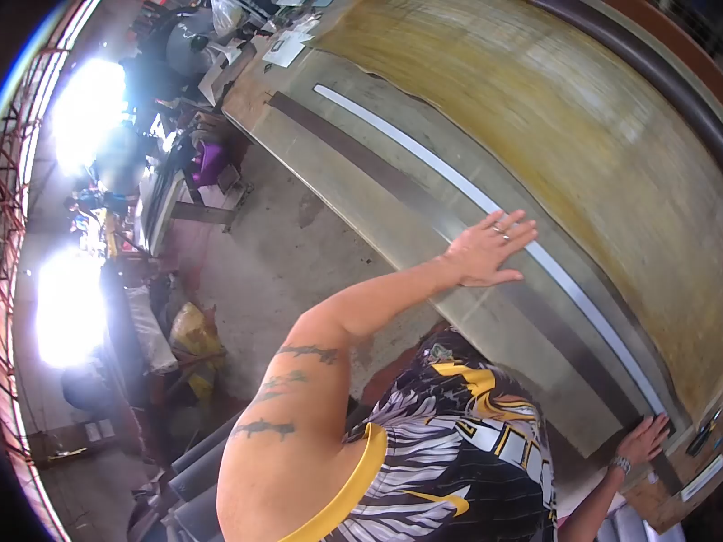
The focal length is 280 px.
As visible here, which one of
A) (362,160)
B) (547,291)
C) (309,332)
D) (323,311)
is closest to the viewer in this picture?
(309,332)

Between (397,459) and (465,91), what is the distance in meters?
0.627

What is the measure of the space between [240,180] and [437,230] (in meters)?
1.957

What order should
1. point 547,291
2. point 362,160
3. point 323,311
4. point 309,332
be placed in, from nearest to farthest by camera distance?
1. point 309,332
2. point 323,311
3. point 547,291
4. point 362,160

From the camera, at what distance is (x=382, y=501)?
147mm

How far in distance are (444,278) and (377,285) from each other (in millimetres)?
110

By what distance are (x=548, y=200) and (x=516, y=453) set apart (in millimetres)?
423

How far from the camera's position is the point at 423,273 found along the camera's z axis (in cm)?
42.1

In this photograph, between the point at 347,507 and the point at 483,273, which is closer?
the point at 347,507

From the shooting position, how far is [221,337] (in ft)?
7.330

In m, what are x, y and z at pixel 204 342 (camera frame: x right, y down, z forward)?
(-1.373, 0.597, 2.066)

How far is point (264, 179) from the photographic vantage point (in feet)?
6.102

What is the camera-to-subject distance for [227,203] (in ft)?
6.839

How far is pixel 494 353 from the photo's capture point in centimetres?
46.6

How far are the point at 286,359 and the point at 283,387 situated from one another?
1.89 inches

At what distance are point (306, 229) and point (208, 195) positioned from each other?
58.22 inches

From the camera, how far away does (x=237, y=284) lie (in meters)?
2.085

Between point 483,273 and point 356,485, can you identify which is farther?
point 483,273

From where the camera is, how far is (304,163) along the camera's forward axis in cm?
65.4

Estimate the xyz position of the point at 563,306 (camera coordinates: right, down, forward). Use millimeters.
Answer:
(360, 61, 399)

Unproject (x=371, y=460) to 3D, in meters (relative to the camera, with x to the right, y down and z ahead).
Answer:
(0.004, 0.147, 0.179)

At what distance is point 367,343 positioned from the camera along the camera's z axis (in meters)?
1.536

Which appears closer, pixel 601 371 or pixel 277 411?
pixel 277 411
